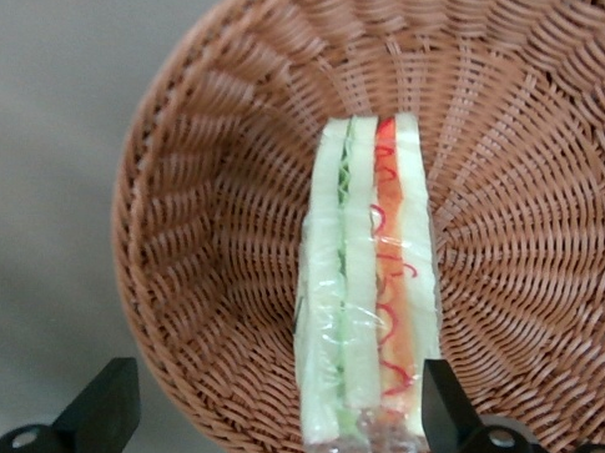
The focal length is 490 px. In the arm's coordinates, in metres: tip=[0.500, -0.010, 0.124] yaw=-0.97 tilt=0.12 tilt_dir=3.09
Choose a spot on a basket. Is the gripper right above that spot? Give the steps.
Basket: at (559, 89)
Spot straight below the gripper: (296, 317)
Offset right in the image ≈ 0.127 m
Offset up in the image ≈ 0.088 m
Image right, in the arm's axes = (cos(yaw), sin(yaw)) = (cos(-0.97), sin(-0.97)) = (0.565, -0.825)
Image up, in the arm's axes = (-sin(yaw), cos(yaw)) = (0.825, 0.565)
Move = offset right × image right + offset up × image up = 0.127 × (0.565, -0.825) + 0.088 × (0.825, 0.565) = (0.144, -0.055) m
New position = tip + move = (0.500, -0.010) + (0.144, -0.055) = (0.644, -0.065) m
Distance to move = √(0.144² + (-0.055)²) = 0.154 m
Lined up (within 0.02 m)? 0.154 ≥ 0.02, so no
